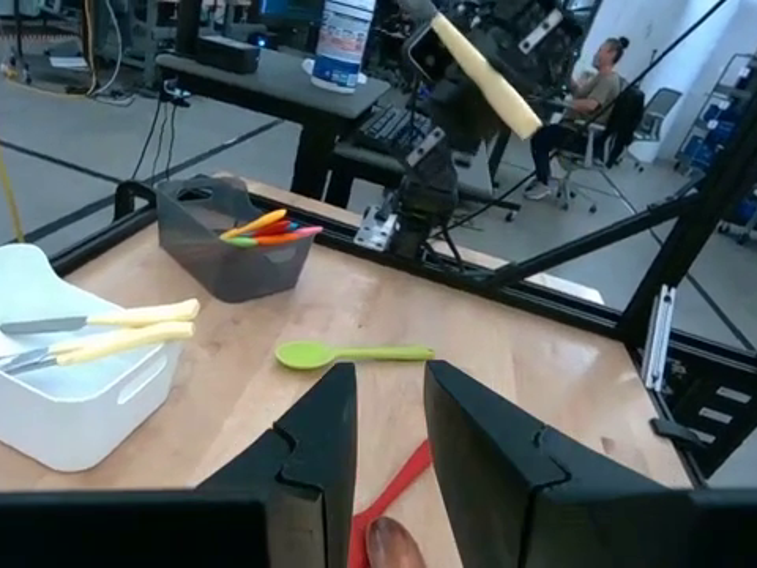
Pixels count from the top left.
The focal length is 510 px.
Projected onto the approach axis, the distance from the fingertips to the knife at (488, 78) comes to 35.3 cm.
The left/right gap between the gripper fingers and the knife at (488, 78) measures 11.1 cm to the right.
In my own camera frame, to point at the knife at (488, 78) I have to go up.
